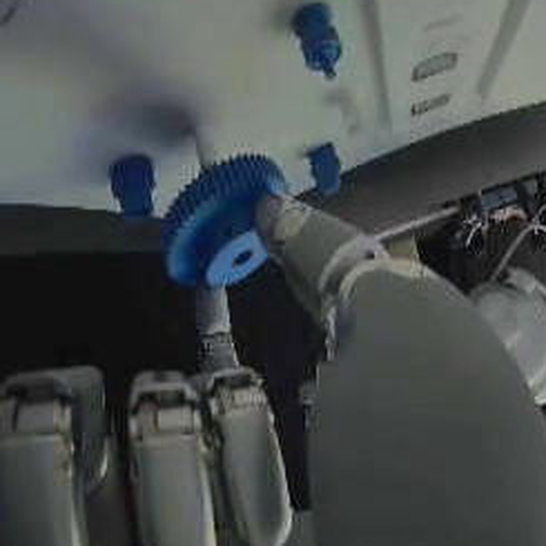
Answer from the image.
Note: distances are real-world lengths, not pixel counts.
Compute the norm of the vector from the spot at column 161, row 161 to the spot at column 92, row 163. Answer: About 3.7cm.
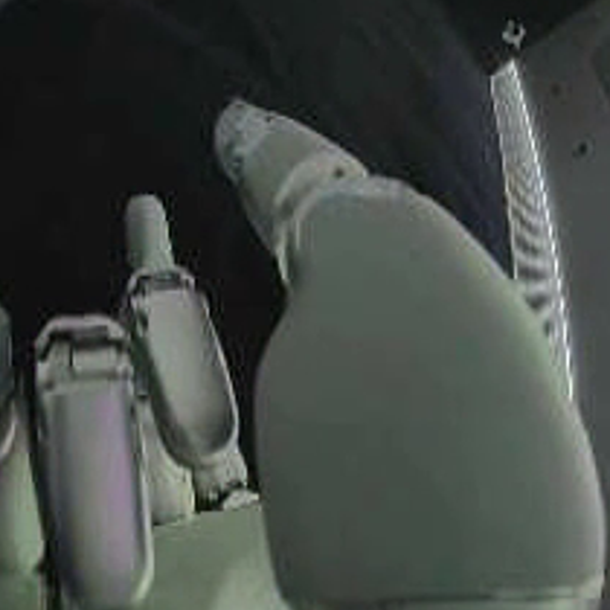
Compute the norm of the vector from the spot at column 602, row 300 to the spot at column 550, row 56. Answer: About 169.9cm.
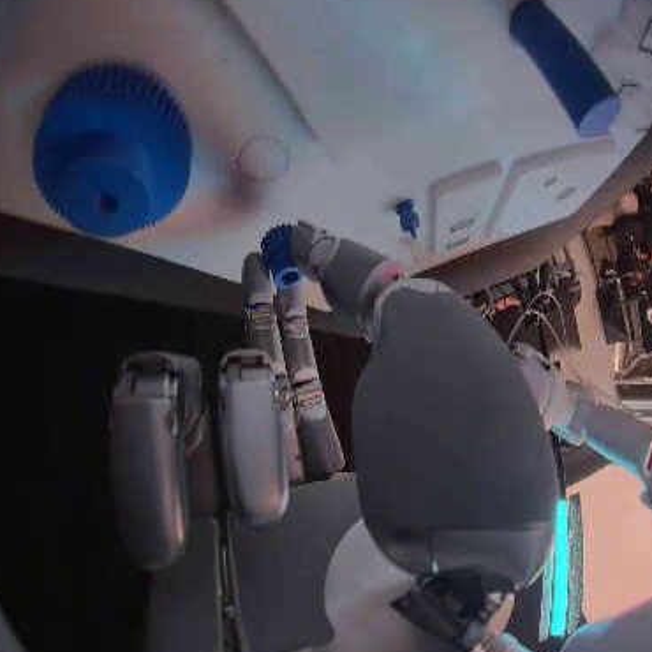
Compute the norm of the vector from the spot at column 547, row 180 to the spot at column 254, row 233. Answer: About 22.7cm.
